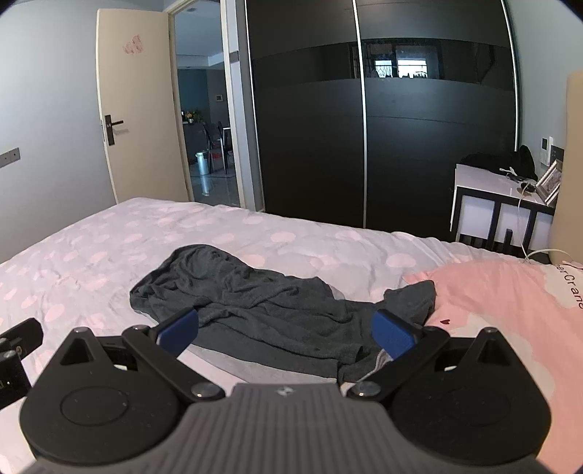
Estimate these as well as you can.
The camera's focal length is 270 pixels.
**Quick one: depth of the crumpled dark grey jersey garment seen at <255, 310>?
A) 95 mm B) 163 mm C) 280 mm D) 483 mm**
D) 483 mm

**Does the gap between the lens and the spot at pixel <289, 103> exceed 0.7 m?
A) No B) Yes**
B) Yes

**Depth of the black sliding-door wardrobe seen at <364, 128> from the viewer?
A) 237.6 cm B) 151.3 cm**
B) 151.3 cm

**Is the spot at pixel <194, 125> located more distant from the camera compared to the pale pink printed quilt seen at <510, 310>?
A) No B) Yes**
B) Yes

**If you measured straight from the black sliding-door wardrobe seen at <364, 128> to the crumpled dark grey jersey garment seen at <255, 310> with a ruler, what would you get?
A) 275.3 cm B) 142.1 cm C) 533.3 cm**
B) 142.1 cm

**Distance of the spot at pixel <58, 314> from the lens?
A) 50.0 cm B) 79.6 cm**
A) 50.0 cm

